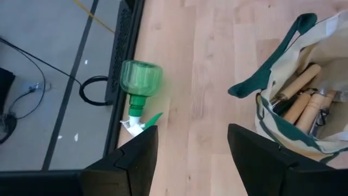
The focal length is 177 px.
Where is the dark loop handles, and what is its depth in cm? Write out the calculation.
Pixel: (271, 60)
Edges: (239, 97), (317, 16)
Size in pixels = sqrt((317 - 239)^2 + (97 - 16)^2) = 112 px
True size: about 14.1 cm
Distance = focal length * true size / size in pixels = 177 * 14.1 / 112 = 22.3 cm
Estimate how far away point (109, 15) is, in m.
1.837
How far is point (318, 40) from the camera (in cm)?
23.4
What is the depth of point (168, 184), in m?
0.338
